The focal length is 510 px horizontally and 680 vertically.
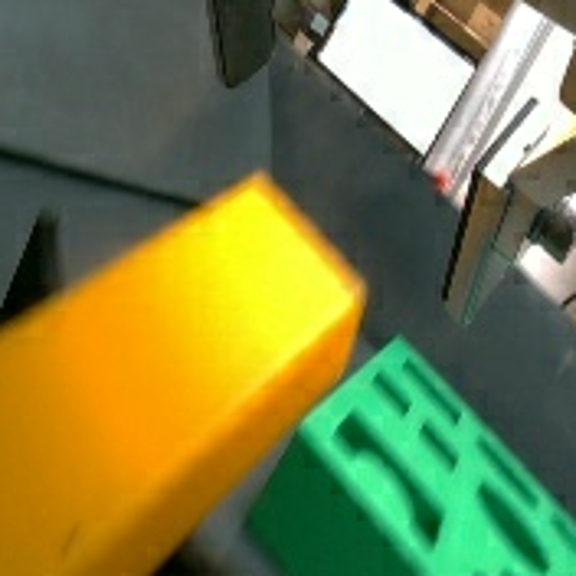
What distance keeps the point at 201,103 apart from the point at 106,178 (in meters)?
0.147

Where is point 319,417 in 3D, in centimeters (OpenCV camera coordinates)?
(1.6, 4.7, 25.2)

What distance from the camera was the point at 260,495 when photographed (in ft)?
0.815

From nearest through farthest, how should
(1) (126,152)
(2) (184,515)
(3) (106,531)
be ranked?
1. (3) (106,531)
2. (2) (184,515)
3. (1) (126,152)

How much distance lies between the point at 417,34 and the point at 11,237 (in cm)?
239.0

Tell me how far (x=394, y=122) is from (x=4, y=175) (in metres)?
2.205

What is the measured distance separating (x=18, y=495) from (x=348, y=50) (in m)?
2.613

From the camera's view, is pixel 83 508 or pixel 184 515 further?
pixel 184 515

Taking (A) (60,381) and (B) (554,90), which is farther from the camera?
(B) (554,90)

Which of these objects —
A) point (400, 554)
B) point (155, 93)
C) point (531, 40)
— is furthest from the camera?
point (531, 40)

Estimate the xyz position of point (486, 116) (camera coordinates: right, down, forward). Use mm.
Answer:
(230, -150, 573)

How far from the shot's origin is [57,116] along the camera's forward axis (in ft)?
1.210

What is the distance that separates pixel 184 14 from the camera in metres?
0.510

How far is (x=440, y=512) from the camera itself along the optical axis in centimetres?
26.8

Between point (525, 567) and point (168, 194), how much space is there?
353 mm

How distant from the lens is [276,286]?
142 millimetres

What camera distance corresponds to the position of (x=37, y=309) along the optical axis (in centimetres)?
16.5

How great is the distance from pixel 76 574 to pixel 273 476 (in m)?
0.150

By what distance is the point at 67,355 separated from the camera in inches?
4.83

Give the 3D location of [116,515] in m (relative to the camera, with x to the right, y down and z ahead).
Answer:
(-0.034, 0.034, 0.106)

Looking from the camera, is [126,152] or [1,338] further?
[126,152]

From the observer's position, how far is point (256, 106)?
61.4cm

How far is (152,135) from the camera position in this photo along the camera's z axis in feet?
1.486
